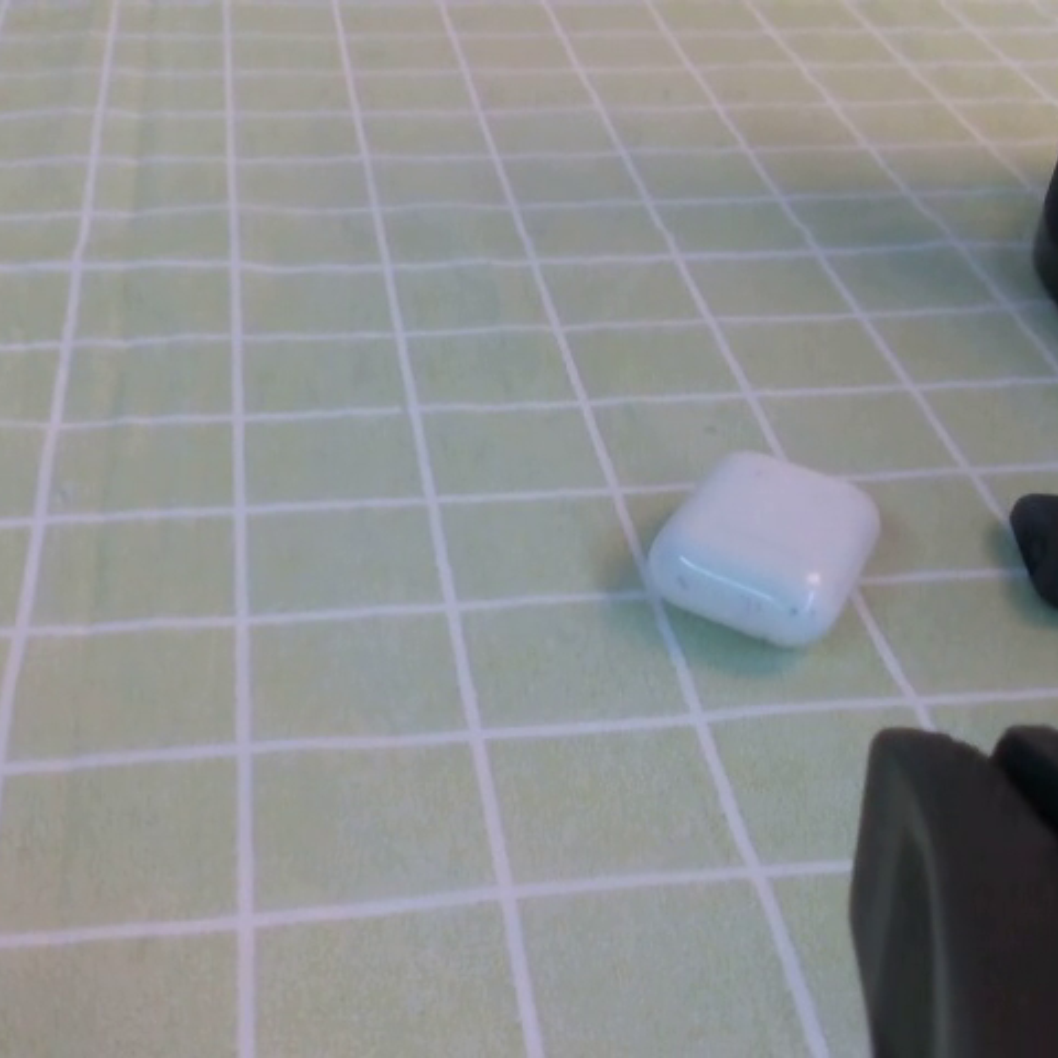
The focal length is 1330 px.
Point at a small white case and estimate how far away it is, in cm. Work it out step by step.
Location: (765, 552)
Edges: (678, 511), (856, 582)
Apparent span = √((856 - 678)² + (582 - 511)²) = 192 px
Real span ≈ 4.3 cm
Distance from the camera = focal length × real span / apparent span = 1330 × 4.3 / 192 = 29.8 cm
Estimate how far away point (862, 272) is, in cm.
43.6
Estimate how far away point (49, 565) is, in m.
0.315
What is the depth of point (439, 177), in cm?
47.7
